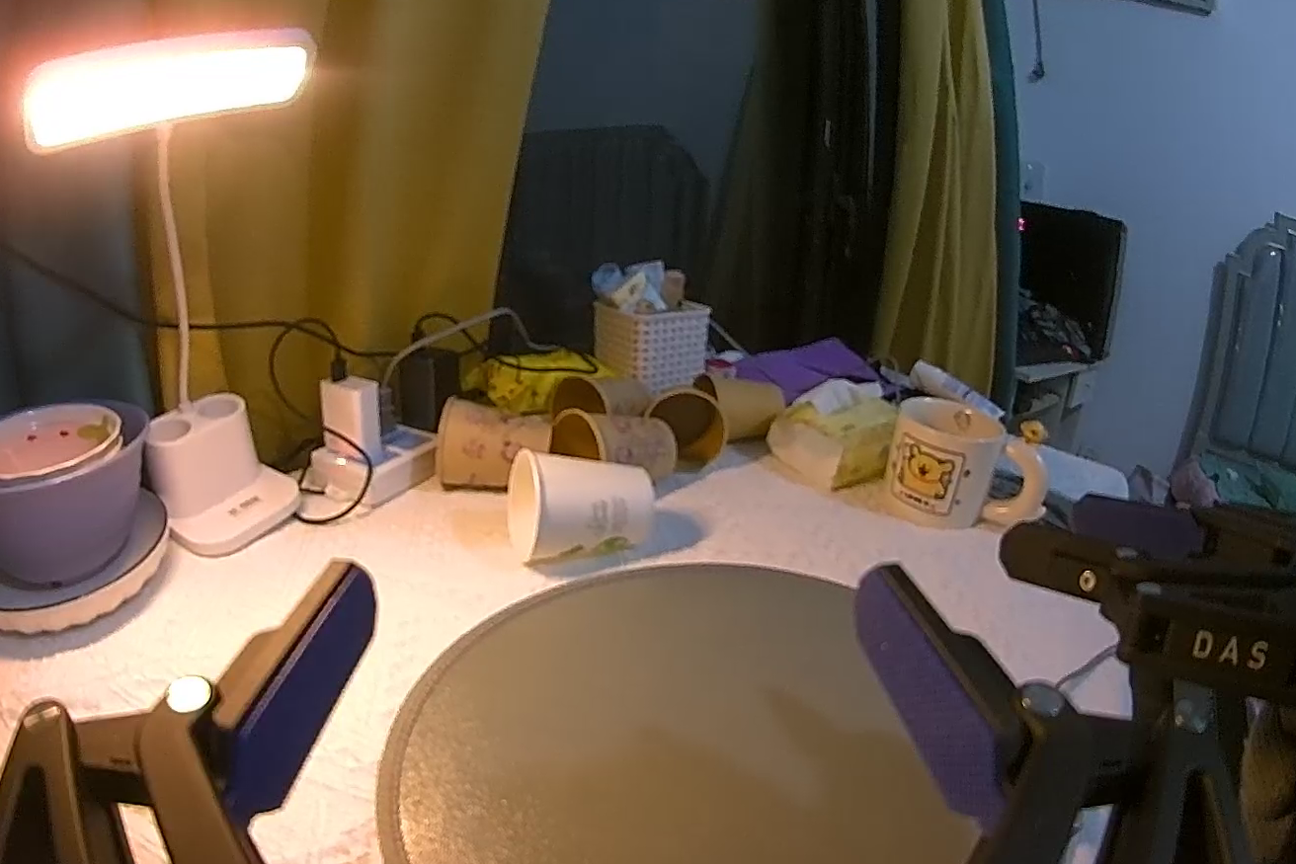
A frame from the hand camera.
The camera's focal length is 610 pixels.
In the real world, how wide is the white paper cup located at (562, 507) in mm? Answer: 57
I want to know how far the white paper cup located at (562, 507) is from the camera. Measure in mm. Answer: 357
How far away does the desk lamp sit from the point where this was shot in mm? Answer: 371
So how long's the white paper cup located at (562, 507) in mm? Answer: 98
